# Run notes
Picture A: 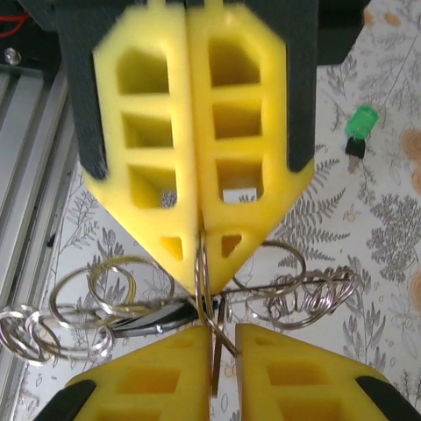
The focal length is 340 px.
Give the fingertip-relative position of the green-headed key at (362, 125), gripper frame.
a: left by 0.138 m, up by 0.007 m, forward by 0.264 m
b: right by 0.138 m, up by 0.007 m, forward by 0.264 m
b
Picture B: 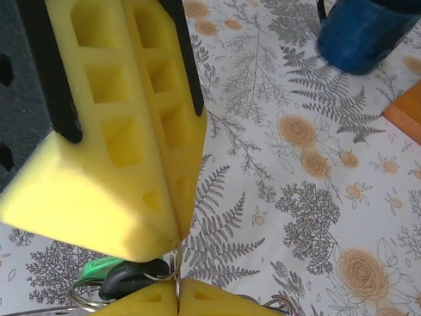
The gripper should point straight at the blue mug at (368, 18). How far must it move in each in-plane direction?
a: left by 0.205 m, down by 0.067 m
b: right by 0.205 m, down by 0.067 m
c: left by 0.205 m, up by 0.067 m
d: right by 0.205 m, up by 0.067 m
d
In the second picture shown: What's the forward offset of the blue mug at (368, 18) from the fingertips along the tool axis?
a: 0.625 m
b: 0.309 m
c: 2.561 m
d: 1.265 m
b
